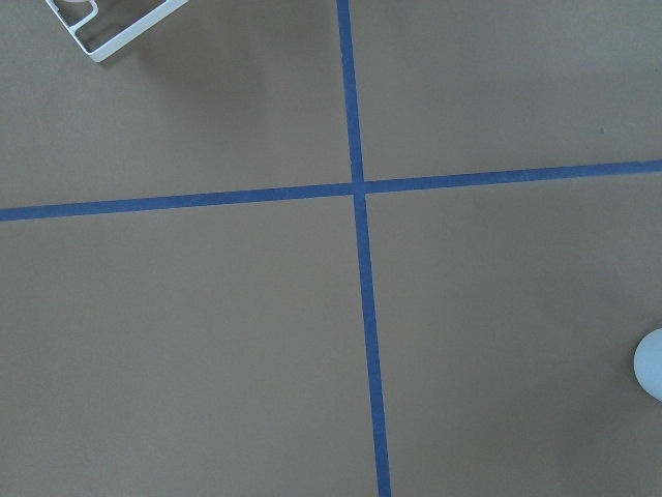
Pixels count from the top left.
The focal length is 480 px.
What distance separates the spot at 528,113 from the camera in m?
0.398
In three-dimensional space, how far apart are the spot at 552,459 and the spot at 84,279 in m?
0.401
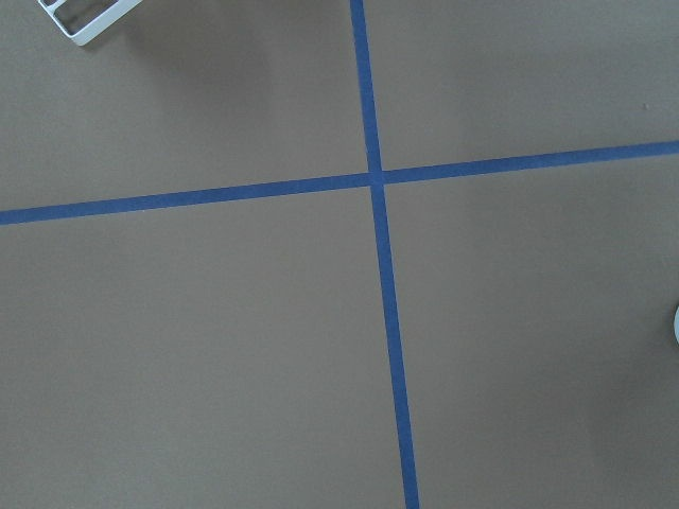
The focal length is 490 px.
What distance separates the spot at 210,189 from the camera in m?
0.363
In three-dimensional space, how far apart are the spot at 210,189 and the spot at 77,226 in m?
0.101
